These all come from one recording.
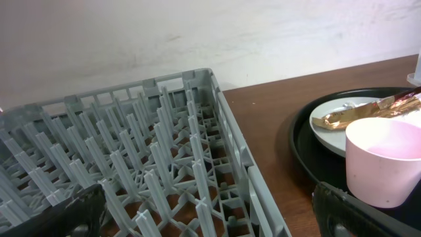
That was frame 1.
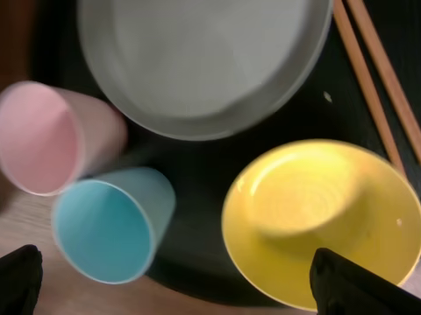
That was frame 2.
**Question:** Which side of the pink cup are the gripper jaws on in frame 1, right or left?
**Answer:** Left

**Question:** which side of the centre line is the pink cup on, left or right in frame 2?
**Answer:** Left

